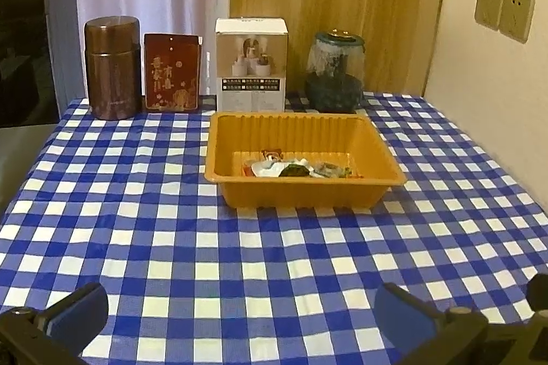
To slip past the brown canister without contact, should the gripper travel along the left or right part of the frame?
right
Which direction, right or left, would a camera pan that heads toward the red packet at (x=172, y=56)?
left
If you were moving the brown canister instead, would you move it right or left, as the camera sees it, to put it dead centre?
right
